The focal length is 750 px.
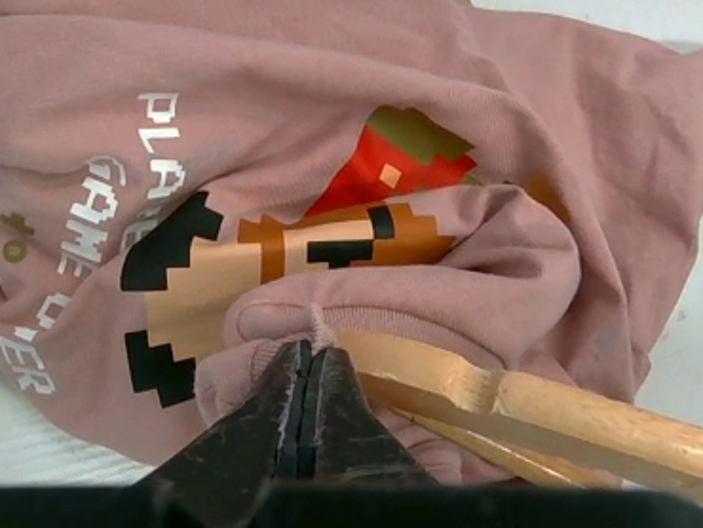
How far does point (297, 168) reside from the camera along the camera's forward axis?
255 mm

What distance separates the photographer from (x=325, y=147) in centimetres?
25.7

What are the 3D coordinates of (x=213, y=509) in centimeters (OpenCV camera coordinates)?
(-1.3, 2.3, 6.9)

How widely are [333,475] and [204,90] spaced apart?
0.18m

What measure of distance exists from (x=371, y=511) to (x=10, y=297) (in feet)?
0.77

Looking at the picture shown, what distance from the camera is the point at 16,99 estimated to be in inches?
8.42

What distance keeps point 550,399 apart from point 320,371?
5.8 centimetres

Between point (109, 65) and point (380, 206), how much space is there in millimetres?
99

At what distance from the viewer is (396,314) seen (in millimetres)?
201

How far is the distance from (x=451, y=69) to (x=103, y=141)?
0.444 ft

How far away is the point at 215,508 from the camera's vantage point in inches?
2.76

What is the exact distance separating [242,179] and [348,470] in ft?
0.58

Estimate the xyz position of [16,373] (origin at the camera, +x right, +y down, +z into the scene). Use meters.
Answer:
(-0.111, 0.036, 0.243)

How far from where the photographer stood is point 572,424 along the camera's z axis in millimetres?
154

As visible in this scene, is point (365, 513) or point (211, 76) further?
point (211, 76)

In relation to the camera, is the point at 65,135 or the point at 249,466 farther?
the point at 65,135

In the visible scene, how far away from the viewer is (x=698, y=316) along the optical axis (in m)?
0.40

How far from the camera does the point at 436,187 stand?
269 millimetres

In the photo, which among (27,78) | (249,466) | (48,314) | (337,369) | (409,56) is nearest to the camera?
(249,466)

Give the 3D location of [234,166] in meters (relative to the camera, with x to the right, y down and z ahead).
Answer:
(-0.038, -0.032, 0.246)

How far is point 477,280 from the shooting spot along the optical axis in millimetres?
215

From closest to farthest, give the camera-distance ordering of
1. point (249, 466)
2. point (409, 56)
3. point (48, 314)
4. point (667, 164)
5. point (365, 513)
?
point (365, 513) < point (249, 466) < point (48, 314) < point (409, 56) < point (667, 164)

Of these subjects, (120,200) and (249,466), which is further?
(120,200)
